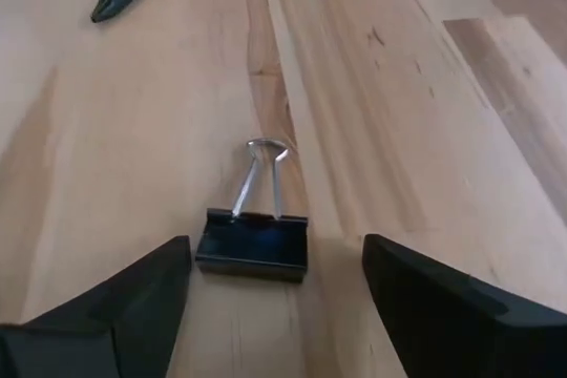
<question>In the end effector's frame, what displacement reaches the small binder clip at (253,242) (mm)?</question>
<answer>Left 10 millimetres, then up 6 millimetres, then back 8 millimetres.</answer>
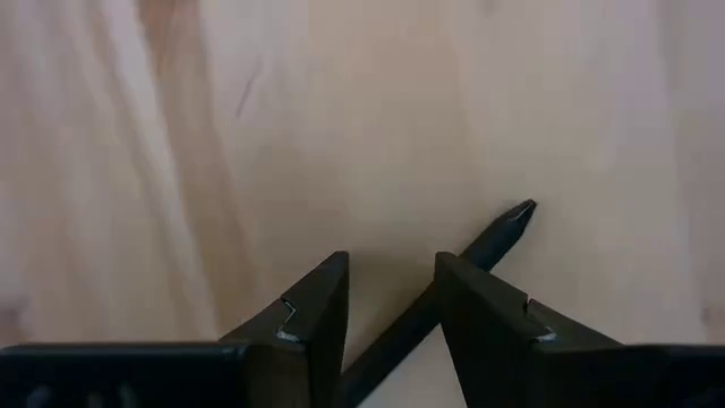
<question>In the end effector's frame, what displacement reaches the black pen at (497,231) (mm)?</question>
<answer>Right 34 millimetres, then up 7 millimetres, then forward 14 millimetres.</answer>
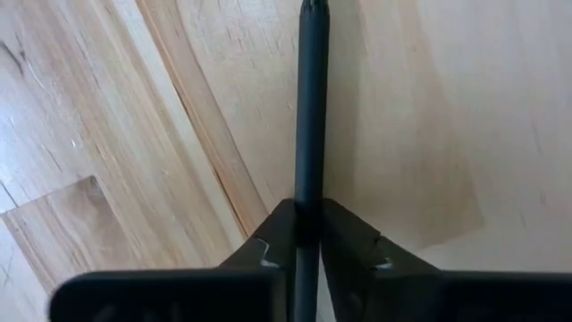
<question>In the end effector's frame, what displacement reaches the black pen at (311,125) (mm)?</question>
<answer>Left 3 millimetres, then up 35 millimetres, then back 6 millimetres.</answer>
